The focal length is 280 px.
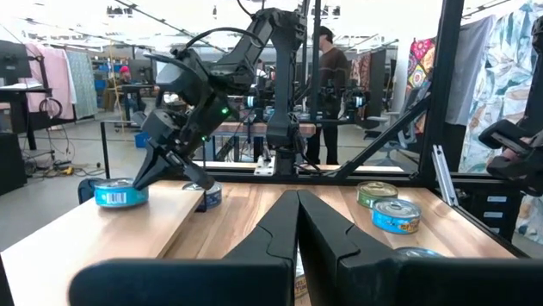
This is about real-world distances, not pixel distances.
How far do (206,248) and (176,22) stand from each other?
4282 millimetres

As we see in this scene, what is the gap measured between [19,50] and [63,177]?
1.679 m

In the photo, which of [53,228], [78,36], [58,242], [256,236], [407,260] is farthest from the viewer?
[78,36]

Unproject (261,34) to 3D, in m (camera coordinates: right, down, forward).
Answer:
(-0.021, -0.240, 0.563)

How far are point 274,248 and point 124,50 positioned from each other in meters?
4.913

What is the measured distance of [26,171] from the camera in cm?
324.0

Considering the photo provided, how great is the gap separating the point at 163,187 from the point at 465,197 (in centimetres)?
75.5

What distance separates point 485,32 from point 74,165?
4.680m

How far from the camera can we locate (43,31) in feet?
13.459

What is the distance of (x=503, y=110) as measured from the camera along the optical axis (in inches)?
87.95

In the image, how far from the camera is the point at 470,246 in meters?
0.451

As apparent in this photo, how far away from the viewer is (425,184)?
2.280ft

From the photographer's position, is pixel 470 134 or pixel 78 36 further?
pixel 78 36

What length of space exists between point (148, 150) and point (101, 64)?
470.0 centimetres

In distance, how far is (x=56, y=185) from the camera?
295.9 centimetres

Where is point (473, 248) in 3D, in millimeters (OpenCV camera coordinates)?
(327, 155, 443)

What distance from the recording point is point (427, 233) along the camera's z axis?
489 millimetres

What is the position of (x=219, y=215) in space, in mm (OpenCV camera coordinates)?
(-104, 124, 552)

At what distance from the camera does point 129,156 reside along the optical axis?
3.721 metres

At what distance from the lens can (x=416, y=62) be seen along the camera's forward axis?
3594mm

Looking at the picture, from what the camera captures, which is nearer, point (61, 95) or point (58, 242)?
point (58, 242)

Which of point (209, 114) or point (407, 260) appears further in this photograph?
point (209, 114)

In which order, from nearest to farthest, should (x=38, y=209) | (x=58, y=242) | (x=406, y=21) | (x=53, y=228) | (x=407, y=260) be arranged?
(x=407, y=260), (x=58, y=242), (x=53, y=228), (x=38, y=209), (x=406, y=21)
